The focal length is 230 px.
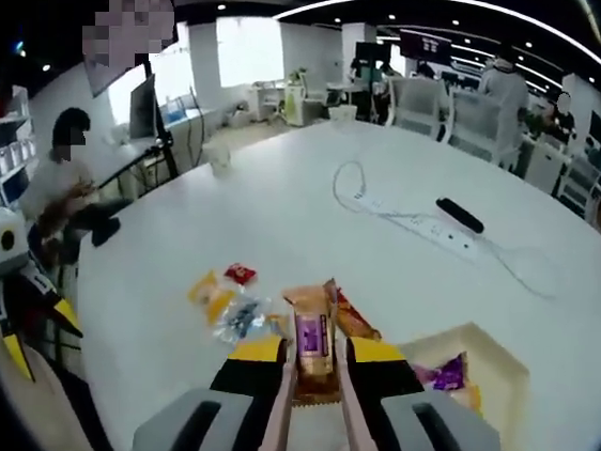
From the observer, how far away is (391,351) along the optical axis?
8.1cm

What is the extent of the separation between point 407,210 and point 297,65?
5791 millimetres

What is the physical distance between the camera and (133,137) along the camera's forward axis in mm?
717

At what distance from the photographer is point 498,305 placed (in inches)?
8.44

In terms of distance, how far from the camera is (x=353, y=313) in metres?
0.24

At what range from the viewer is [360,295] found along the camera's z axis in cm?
26.8

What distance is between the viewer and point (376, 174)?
517mm

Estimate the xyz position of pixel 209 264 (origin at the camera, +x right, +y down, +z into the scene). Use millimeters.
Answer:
(-142, 59, 328)

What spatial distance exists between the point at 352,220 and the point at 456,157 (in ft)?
1.83

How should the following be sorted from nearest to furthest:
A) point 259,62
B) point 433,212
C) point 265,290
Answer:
point 265,290, point 433,212, point 259,62

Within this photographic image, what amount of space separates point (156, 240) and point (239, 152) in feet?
1.43

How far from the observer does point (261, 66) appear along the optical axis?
423.1 centimetres

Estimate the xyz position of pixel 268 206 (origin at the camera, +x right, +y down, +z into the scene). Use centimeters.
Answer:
(-6.1, -3.6, 43.8)

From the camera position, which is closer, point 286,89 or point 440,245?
point 440,245

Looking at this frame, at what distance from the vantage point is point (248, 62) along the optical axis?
401.1 centimetres

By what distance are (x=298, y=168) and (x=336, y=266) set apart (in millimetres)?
333

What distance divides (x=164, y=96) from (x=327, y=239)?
469.1 centimetres

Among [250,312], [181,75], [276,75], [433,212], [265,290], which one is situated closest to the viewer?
[250,312]

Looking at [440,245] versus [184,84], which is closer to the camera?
[440,245]

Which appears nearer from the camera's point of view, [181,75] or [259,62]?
[181,75]

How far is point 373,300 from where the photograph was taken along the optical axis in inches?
10.21

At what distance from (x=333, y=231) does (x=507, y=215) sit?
1.414ft

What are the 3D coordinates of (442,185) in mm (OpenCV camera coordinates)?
(344, -102, 471)
